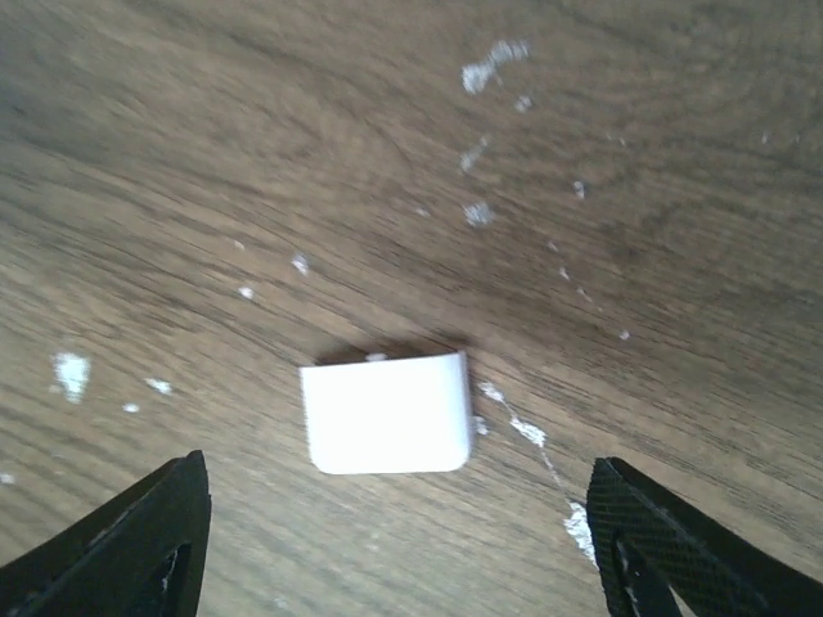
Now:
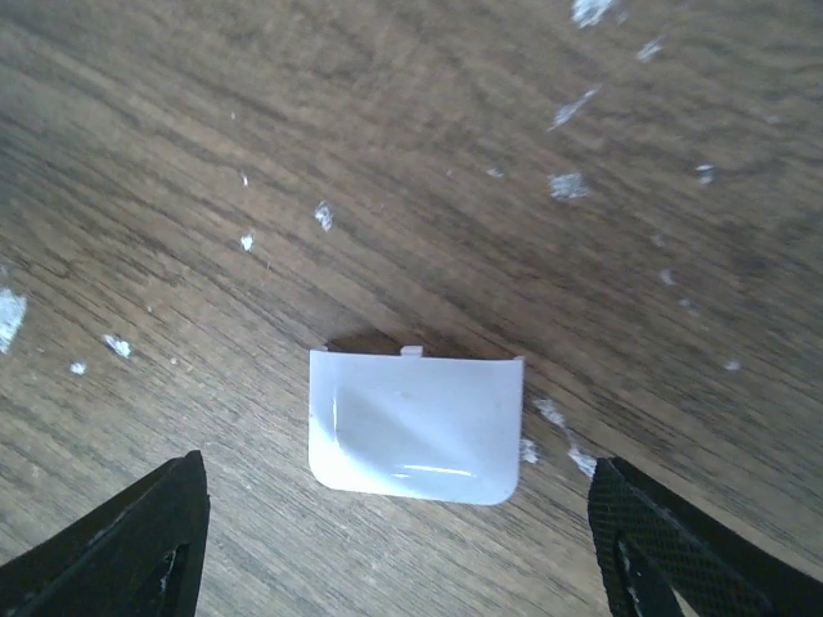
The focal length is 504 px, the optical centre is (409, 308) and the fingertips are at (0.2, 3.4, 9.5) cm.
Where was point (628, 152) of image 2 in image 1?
[519, 181]
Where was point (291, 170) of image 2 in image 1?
[271, 232]
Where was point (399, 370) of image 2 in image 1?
[367, 374]
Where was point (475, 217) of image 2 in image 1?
[413, 248]
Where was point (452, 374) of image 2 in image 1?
[408, 371]
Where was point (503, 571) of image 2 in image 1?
[474, 525]
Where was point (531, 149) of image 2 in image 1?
[447, 190]
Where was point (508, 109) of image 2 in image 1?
[426, 162]
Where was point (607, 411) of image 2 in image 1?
[535, 385]
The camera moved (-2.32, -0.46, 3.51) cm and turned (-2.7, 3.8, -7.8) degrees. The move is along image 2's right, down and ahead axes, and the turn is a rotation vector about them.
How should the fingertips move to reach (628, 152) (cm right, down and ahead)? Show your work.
Match in image 1: (519, 181)
Lens distortion: small
With the camera's turn undone = (519, 181) rotated by (2.7, -3.8, 7.8) degrees = (503, 171)
Parallax in x = 503 - 628 = -125 px
Pixels from centre = 503 - 409 = 94 px
Depth = (focal length * move right - pixels from centre * move ahead) / parallax = (504 * (-2.32) - 94 * 3.51) / (-125) = (-1169.28 - 329.94) / (-125) = -1499.22 / (-125) = 12.0 cm
Right of the camera = (x - centre x) * depth / focal length = (628 - 409) * 12.0 / 504 = 5.2 cm
Down from the camera = (y - centre y) * depth / focal length = (152 - 308) * 12.0 / 504 = -3.7 cm
From the fingertips = (right, down, depth) - fingertips = (5.2, -3.7, 12.0) - (0.2, 3.4, 9.5) = (5.0, -7.1, 2.5) cm
Between the fingers? no
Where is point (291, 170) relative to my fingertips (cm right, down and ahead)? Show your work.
Match in image 1: (271, 232)
Lens distortion: small
With the camera's turn undone = (271, 232) rotated by (2.7, -3.8, 7.8) degrees = (247, 185)
Parallax in x = 247 - 291 = -44 px
Pixels from centre = 247 - 409 = -162 px
Depth = (focal length * move right - pixels from centre * move ahead) / parallax = (504 * (-2.32) - (-162) * 3.51) / (-44) = (-1169.28 - (-568.62)) / (-44) = -600.66 / (-44) = 13.7 cm
Right of the camera = (x - centre x) * depth / focal length = (291 - 409) * 13.7 / 504 = -3.2 cm
Down from the camera = (y - centre y) * depth / focal length = (170 - 308) * 13.7 / 504 = -3.8 cm
From the fingertips = (right, down, depth) - fingertips = (-3.2, -3.8, 13.7) - (0.2, 3.4, 9.5) = (-3.4, -7.2, 4.2) cm
Between the fingers? no
